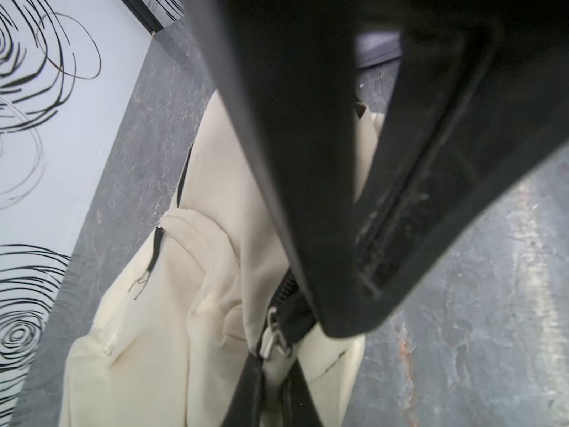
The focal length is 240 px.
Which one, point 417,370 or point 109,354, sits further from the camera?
point 109,354

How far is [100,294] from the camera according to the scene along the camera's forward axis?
14.75 inches

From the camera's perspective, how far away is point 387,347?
0.197 m

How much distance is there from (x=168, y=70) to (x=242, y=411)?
2.101ft

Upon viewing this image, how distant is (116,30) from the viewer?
0.590m

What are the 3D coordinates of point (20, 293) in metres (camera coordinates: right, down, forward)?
(-0.498, 0.140, 0.421)

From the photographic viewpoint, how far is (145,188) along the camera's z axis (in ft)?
1.374

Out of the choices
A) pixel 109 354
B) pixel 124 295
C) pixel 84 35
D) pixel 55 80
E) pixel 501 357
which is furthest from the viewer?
pixel 84 35

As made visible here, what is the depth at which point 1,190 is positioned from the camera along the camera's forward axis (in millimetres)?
406

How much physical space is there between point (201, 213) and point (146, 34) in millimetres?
685

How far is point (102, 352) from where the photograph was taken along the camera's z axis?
0.895ft

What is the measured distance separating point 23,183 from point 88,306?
27.0 centimetres

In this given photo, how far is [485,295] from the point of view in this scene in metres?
0.184

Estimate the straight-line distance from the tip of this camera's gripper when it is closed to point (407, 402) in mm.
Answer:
152

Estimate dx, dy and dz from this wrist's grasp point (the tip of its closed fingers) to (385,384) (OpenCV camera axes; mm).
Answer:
(84, 74, 95)

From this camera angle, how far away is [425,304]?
0.197 metres

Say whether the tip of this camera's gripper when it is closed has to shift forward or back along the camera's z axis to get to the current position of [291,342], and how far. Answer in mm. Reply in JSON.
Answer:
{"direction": "back", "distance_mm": 25}

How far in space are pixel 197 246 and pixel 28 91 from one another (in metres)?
0.519

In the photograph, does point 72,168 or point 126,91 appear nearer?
point 72,168

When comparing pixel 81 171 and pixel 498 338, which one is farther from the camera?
pixel 81 171

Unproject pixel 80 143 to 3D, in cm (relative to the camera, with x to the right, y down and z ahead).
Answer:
(-45.9, -14.7, 51.3)

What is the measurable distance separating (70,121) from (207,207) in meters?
0.481

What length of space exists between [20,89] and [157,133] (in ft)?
0.871

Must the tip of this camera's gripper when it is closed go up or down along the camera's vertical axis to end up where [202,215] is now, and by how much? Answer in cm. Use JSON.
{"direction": "up", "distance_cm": 4.9}

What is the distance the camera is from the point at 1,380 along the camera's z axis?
0.393 metres

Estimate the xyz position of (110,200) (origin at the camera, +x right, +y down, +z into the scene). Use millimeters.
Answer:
(-347, -24, 457)

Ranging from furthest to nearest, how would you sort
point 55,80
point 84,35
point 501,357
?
1. point 84,35
2. point 55,80
3. point 501,357
